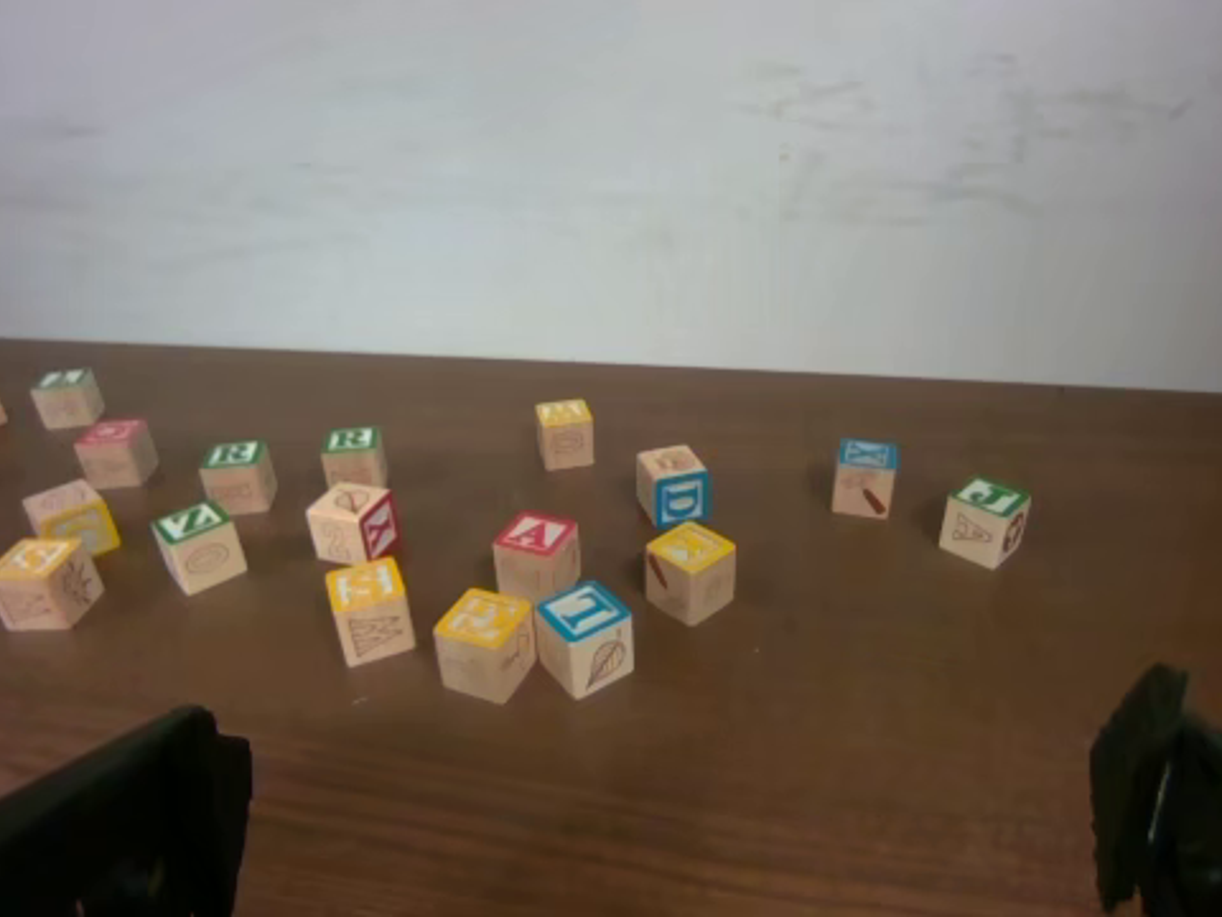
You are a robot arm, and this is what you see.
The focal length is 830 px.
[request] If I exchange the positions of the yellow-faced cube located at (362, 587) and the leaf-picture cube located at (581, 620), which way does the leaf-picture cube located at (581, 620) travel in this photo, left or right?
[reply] left
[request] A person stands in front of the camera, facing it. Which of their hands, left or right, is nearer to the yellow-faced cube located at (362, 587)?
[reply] right
